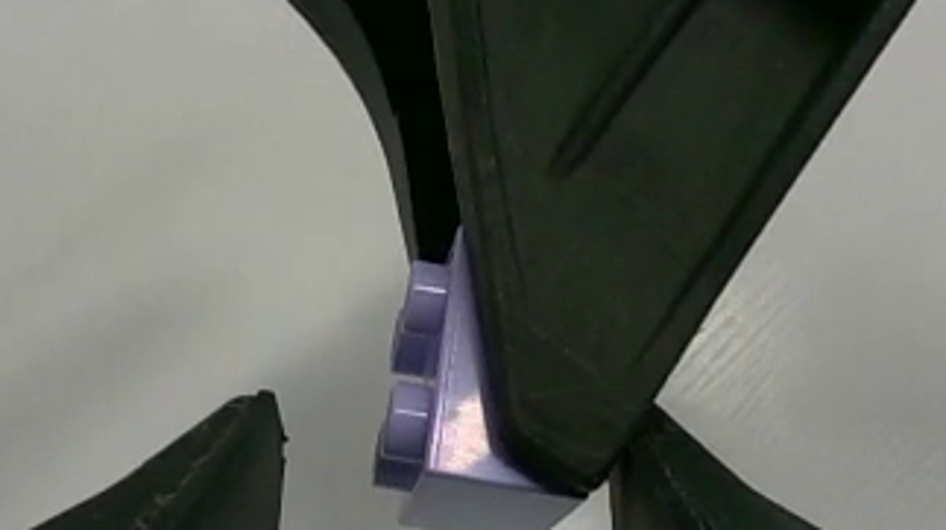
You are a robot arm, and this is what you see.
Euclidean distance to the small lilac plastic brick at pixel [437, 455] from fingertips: 2.1 centimetres
